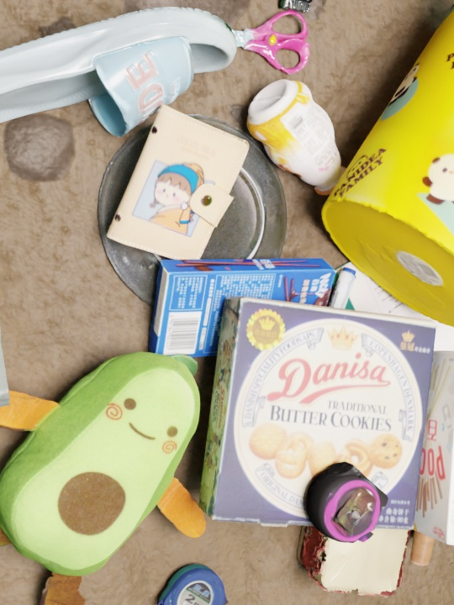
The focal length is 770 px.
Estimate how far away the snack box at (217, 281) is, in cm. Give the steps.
Edge pixels: (153, 307), (327, 303)
True span ≈ 15.3 cm
Span in pixels = √((327 - 153)² + (307 - 303)²) = 174 px
Depth = focal length × true span / span in pixels = 770 × 15.3 / 174 = 67.7 cm
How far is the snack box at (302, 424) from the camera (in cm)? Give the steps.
Edge pixels: (328, 307), (301, 525)
True span ≈ 18.5 cm
Span in pixels = √((328 - 301)² + (525 - 307)²) = 220 px
Depth = focal length × true span / span in pixels = 770 × 18.5 / 220 = 64.8 cm
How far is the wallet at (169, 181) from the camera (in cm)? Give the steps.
Edge pixels: (207, 123), (152, 253)
True span ≈ 11.5 cm
Span in pixels = √((207 - 152)² + (253 - 123)²) = 141 px
Depth = focal length × true span / span in pixels = 770 × 11.5 / 141 = 62.8 cm
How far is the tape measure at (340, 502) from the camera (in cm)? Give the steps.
Edge pixels: (312, 477), (373, 531)
True span ≈ 6.4 cm
Span in pixels = √((373 - 312)² + (531 - 477)²) = 81 px
Depth = focal length × true span / span in pixels = 770 × 6.4 / 81 = 60.8 cm
